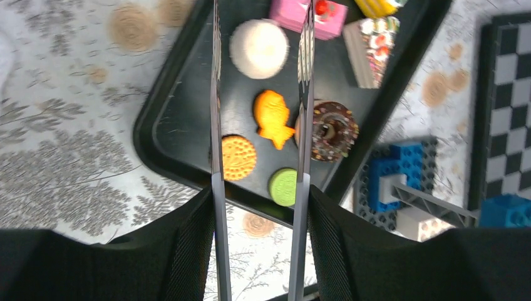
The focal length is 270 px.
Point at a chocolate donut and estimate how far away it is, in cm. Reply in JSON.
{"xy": [336, 130], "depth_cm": 29.6}
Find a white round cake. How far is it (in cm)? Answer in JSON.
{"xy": [258, 48], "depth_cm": 24.6}
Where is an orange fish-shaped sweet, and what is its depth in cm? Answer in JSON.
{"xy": [272, 112], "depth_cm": 27.6}
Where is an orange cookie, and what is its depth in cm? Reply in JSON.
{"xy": [238, 150], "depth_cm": 28.1}
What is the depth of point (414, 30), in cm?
32.1
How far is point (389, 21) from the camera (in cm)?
27.3
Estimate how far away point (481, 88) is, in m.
0.37
